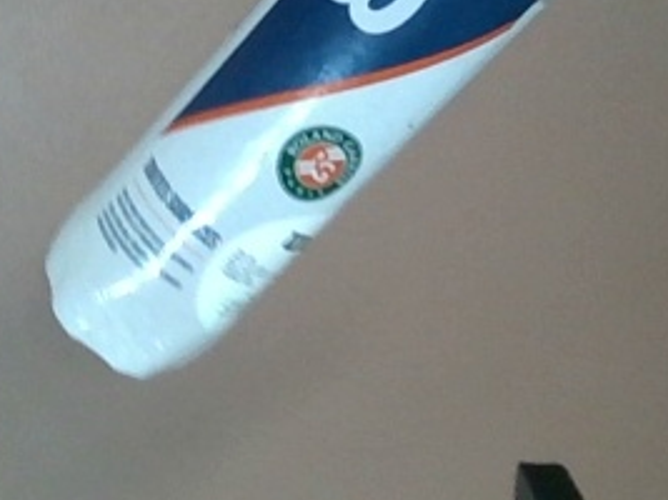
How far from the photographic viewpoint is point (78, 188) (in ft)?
1.333

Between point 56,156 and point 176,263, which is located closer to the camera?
point 176,263

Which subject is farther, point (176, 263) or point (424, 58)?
point (176, 263)

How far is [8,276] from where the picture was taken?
42.6cm

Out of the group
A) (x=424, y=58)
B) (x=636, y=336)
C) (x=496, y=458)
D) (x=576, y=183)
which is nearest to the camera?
(x=424, y=58)

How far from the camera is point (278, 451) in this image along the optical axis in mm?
461

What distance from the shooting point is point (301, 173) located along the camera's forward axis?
324 millimetres

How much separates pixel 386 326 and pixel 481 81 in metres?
0.116

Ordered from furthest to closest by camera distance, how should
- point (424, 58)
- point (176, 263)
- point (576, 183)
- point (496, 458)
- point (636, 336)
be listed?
point (496, 458) → point (636, 336) → point (576, 183) → point (176, 263) → point (424, 58)

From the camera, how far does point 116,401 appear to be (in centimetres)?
45.3

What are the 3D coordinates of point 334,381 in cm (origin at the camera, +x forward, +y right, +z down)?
(44.4, 0.0, 5.8)

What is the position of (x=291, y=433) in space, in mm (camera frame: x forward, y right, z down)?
(457, -20, 84)

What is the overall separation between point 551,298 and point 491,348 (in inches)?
1.37

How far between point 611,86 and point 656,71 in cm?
1.8

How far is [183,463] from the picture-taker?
0.466m

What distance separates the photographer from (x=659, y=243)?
40.9cm

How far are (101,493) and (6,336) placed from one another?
0.307 ft

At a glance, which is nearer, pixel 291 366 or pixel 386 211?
pixel 386 211

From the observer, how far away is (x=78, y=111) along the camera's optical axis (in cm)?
39.1

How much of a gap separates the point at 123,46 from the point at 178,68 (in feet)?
0.078

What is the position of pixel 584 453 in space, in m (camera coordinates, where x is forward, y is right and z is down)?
(0.455, 0.113, 0.091)

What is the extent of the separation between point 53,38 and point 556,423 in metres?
0.276

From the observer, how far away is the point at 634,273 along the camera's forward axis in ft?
1.363
